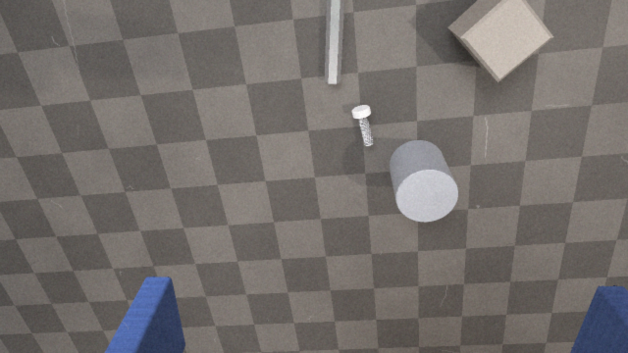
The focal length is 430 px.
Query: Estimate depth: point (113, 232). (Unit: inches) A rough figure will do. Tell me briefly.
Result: From where the picture was taken, point (113, 232) is about 11 inches away.
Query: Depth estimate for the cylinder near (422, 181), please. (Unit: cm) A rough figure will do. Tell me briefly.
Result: The cylinder near (422, 181) has a depth from the camera of 21 centimeters.
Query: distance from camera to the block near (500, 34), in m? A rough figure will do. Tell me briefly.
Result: From where the picture was taken, the block near (500, 34) is about 0.18 meters away.
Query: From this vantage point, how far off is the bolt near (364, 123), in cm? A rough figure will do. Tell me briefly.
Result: Measured from the camera, the bolt near (364, 123) is 22 centimeters away.
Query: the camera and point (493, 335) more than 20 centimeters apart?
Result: Yes
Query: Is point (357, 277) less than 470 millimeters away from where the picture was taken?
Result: Yes
